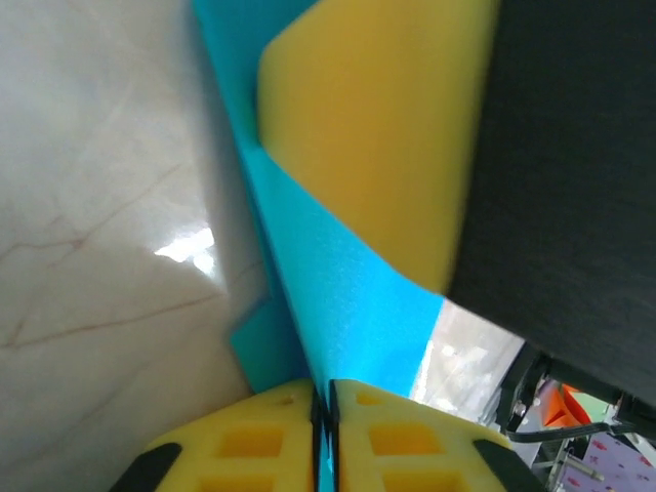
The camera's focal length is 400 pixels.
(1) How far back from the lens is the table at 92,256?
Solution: Looks like 5.2 cm.
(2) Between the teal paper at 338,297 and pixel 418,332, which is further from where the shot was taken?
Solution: That would be pixel 418,332.
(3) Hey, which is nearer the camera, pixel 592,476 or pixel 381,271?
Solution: Pixel 381,271 is nearer the lens.
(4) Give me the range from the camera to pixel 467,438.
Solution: Approximately 6.2 cm.
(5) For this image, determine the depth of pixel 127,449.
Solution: It's roughly 6.5 cm from the lens.
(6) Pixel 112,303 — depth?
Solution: Somewhere near 5.6 cm.
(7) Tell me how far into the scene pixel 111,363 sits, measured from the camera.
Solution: I'd say 5.8 cm.
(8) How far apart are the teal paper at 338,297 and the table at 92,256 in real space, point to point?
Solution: approx 5.4 cm
